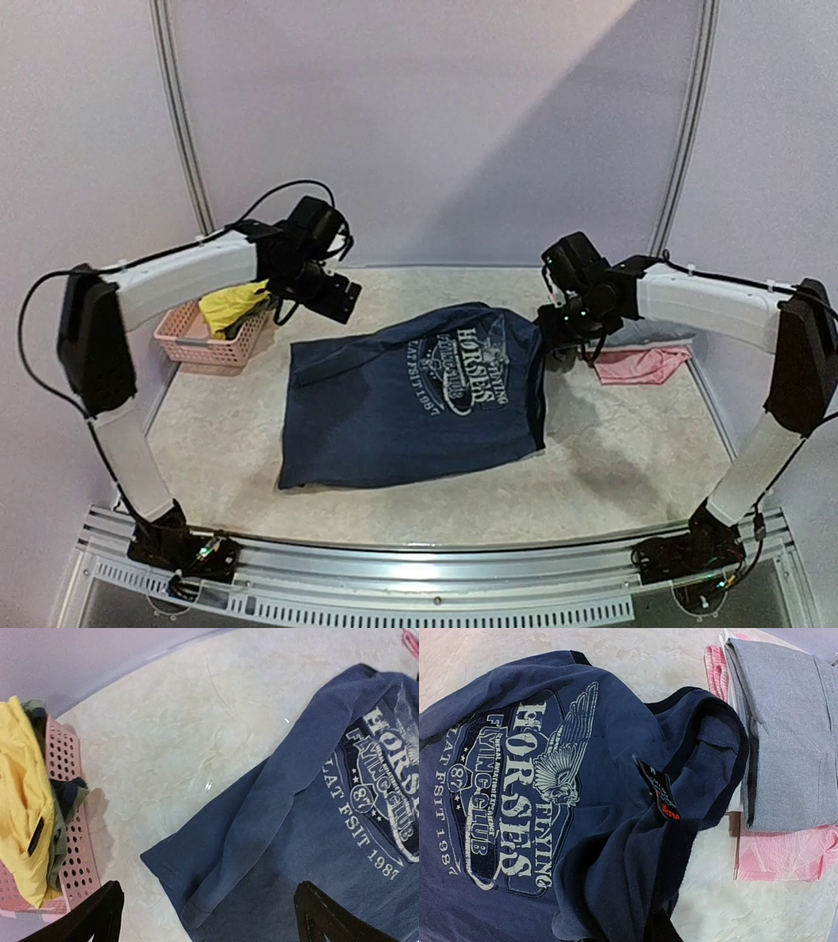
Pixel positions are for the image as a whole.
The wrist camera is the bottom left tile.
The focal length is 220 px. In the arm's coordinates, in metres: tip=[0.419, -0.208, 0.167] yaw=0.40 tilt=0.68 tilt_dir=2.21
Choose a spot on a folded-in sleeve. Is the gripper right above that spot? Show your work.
Folded-in sleeve: at (262, 824)
Going straight down, the gripper lands at: (234, 857)
Offset right in the image ≈ 0.033 m
Offset up in the image ≈ 0.038 m
Image right, in the arm's axes = (cos(yaw), sin(yaw)) = (cos(0.40), sin(0.40)) = (0.921, 0.389)
Image up, in the arm's axes = (-sin(yaw), cos(yaw)) = (-0.389, 0.921)
Move = offset right · image right + offset up · image up = 0.033 · (0.921, 0.389) + 0.038 · (-0.389, 0.921) = (0.016, 0.048) m
New position = tip + move = (0.419, -0.208) + (0.016, 0.048) = (0.435, -0.160) m
Length of the move = √(0.016² + 0.048²) = 0.051 m
Lined up (within 0.02 m)? 0.051 ≥ 0.02, so no
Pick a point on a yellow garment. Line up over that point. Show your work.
Yellow garment: at (20, 804)
Going straight down, the gripper lands at: (234, 857)
Offset right in the image ≈ -0.212 m
Offset up in the image ≈ 0.045 m
Image right, in the arm's axes = (cos(yaw), sin(yaw)) = (cos(0.40), sin(0.40)) = (0.921, 0.389)
Image up, in the arm's axes = (-sin(yaw), cos(yaw)) = (-0.389, 0.921)
Move = offset right · image right + offset up · image up = -0.212 · (0.921, 0.389) + 0.045 · (-0.389, 0.921) = (-0.213, -0.041) m
New position = tip + move = (0.419, -0.208) + (-0.213, -0.041) = (0.206, -0.249) m
Length of the move = √((-0.213)² + (-0.041)²) = 0.217 m
Lined up already (within 0.02 m)? 0.217 ≥ 0.02, so no
